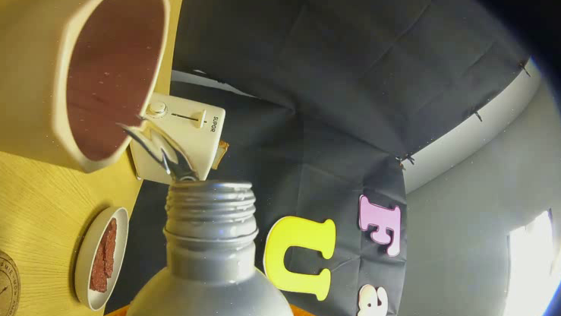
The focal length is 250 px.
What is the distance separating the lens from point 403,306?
1.821 m

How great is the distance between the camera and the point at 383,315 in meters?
0.882

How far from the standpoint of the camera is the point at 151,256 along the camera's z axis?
538 mm

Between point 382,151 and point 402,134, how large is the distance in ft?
0.597

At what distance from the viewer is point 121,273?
47.2cm

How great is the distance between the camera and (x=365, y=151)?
1331 mm

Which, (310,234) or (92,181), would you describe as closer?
(92,181)

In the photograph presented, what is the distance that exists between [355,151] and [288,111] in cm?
42.1

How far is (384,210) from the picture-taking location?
1.183 m

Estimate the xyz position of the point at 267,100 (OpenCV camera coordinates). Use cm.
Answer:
(-4.4, -29.3, 108.9)

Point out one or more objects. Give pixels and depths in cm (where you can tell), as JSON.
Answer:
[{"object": "small white dish", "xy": [101, 257]}, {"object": "cup", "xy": [33, 72]}, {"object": "thin clear stream", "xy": [159, 144]}, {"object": "silver bottle", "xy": [212, 314], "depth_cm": 5.7}]

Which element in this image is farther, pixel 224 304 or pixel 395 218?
pixel 395 218

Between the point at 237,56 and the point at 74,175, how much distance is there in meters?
0.834

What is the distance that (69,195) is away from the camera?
193mm

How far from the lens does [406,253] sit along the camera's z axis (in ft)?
3.831

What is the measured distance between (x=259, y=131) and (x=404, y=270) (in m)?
1.101

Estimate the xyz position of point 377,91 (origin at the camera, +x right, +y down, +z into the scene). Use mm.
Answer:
(486, -378, 1106)

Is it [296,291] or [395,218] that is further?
[395,218]
